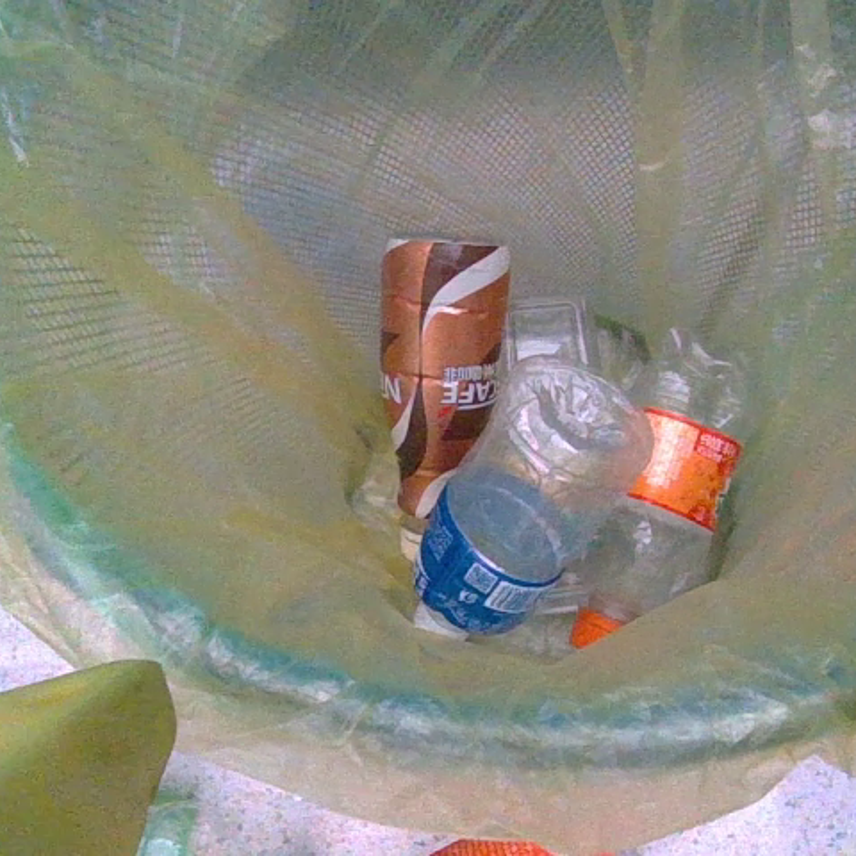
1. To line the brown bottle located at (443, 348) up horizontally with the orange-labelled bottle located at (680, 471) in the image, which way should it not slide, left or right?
left
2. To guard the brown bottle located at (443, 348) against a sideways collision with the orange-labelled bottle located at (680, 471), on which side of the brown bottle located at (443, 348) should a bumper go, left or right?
right
